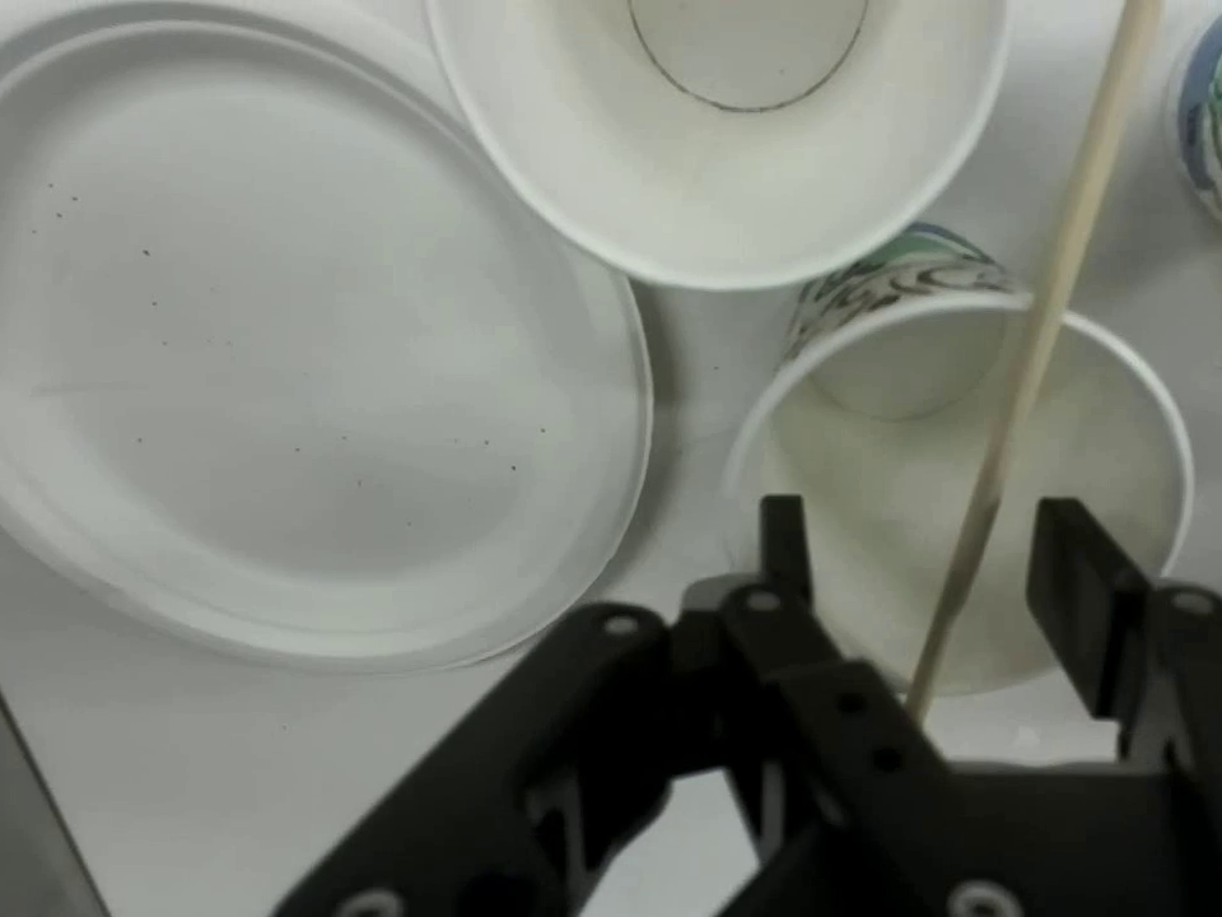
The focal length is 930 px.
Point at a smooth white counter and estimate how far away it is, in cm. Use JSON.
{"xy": [219, 791], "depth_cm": 39.1}
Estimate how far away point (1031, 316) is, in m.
0.15
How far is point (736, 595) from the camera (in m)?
0.13
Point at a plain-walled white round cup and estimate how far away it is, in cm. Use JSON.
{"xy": [716, 191], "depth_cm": 19.4}
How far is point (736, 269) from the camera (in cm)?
16.0
